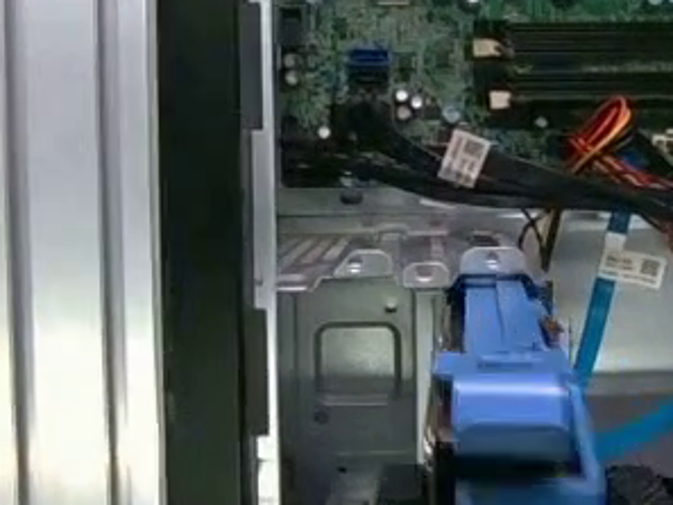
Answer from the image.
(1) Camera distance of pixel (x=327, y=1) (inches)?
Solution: 14.5 in
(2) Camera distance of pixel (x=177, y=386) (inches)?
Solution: 9.0 in
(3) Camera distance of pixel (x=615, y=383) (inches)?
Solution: 15.5 in
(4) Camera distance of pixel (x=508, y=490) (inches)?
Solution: 5.2 in
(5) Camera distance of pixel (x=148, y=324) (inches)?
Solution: 16.2 in
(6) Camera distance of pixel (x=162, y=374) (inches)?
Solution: 9.1 in
